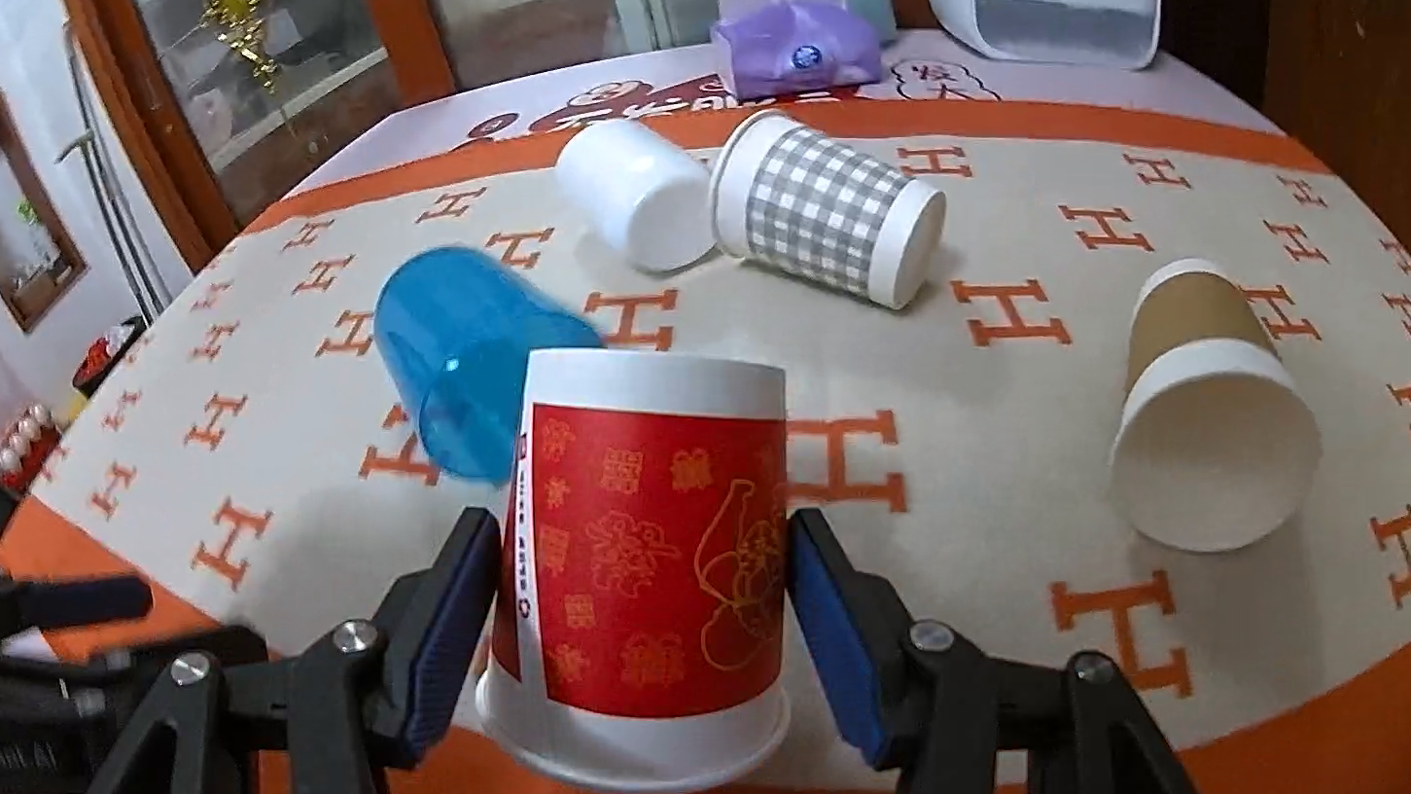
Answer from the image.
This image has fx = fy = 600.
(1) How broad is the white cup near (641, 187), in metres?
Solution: The span of the white cup near (641, 187) from edge to edge is 0.056m.
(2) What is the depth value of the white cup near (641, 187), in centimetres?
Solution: From the lens, the white cup near (641, 187) is about 25.7cm away.
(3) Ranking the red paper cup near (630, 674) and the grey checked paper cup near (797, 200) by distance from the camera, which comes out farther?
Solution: In terms of distance to the camera, between the red paper cup near (630, 674) and the grey checked paper cup near (797, 200) the larger belongs to the grey checked paper cup.
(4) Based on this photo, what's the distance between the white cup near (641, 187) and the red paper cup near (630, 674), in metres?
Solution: The actual distance between the white cup near (641, 187) and the red paper cup near (630, 674) is close to 0.212m.
